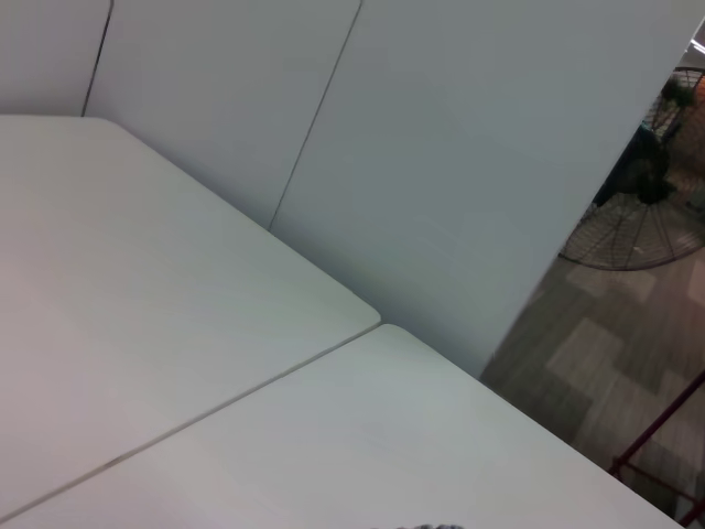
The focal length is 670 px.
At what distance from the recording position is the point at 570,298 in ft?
10.98

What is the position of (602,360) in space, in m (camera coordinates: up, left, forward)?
(-0.391, -1.078, 2.837)

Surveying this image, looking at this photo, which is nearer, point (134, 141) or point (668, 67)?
point (668, 67)

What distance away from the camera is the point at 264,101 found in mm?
966

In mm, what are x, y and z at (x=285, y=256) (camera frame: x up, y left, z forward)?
(16, 83, 940)

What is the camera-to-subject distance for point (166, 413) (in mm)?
577

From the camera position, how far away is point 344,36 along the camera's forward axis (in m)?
0.89

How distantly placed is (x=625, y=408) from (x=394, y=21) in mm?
2135

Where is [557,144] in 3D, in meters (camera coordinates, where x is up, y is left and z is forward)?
(0.145, -0.252, 0.798)

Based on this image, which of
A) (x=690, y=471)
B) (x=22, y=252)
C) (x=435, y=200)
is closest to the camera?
(x=22, y=252)

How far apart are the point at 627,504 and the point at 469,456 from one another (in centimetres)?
20.0

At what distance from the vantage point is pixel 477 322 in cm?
89.4

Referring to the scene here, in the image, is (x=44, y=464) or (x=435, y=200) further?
(x=435, y=200)

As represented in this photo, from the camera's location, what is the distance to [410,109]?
0.87m

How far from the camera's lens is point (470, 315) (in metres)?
0.90

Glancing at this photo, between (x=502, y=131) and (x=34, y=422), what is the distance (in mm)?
598

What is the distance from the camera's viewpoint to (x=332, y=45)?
35.30 inches

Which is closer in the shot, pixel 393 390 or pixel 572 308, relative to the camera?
pixel 393 390

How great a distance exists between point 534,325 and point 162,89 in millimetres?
2193

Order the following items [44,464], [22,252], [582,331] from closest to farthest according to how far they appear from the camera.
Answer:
[44,464]
[22,252]
[582,331]

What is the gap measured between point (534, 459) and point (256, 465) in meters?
0.35

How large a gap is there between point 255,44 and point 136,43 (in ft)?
0.70

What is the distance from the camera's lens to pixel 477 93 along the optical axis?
823 millimetres
